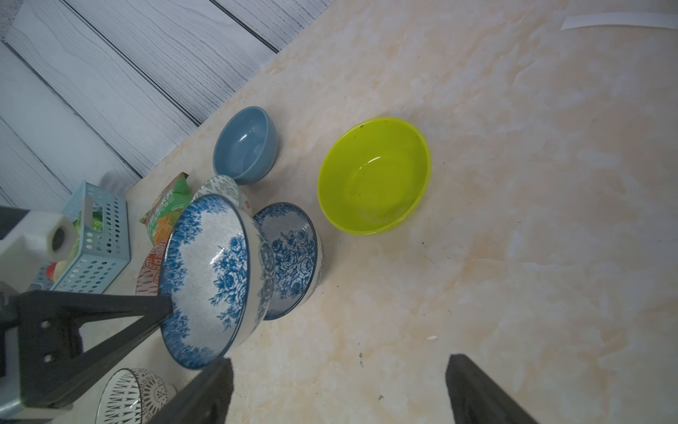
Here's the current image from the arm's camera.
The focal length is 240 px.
fingertip move to the lime-green bowl at pixel (375,170) ... 42 millimetres to the right; 18 millimetres up; 198 millimetres forward
Vertical direction from the gripper axis to the slate-blue bowl at pixel (245,149) in wrist view ... up
sideways offset of the slate-blue bowl at pixel (245,149) from fingertips ... 151 millimetres to the left
axial distance tip to the slate-blue bowl at pixel (245,149) ... 333 millimetres
